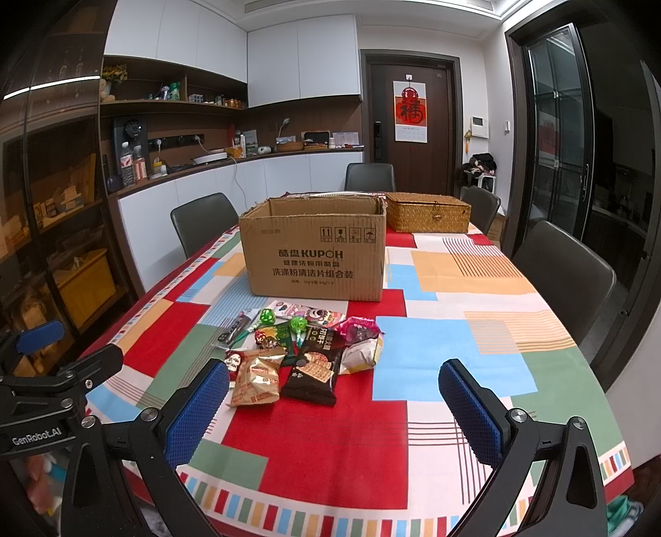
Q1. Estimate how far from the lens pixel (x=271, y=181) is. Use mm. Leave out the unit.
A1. 2139

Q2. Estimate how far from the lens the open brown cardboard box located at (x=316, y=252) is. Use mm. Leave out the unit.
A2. 385

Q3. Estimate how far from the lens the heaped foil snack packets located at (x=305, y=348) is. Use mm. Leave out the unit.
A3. 313

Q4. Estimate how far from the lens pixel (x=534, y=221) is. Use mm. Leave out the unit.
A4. 1451

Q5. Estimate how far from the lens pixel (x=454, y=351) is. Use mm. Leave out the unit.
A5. 311

